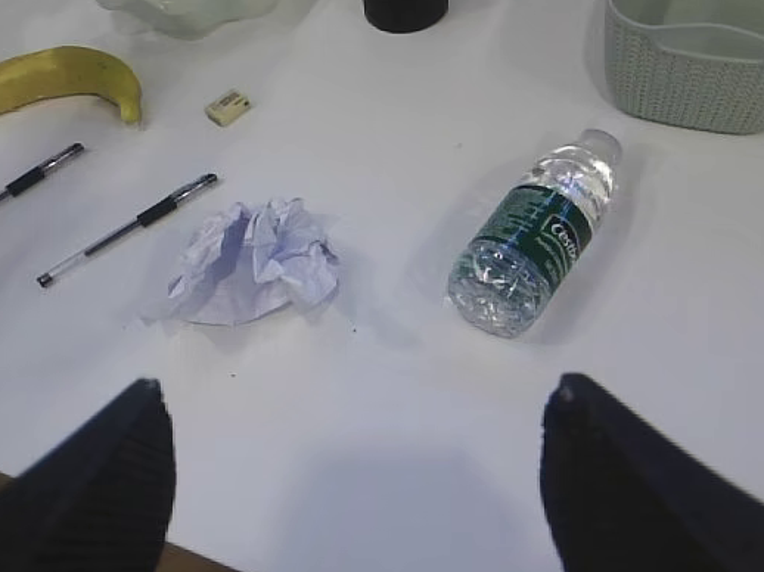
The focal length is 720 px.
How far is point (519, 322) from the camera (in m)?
0.435
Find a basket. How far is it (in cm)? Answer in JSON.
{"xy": [719, 0], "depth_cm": 62.9}
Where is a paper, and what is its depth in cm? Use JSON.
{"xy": [224, 264], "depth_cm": 47.0}
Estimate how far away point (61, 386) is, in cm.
48.0
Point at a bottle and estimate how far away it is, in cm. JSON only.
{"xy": [522, 254], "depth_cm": 42.5}
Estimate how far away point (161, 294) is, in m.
0.515
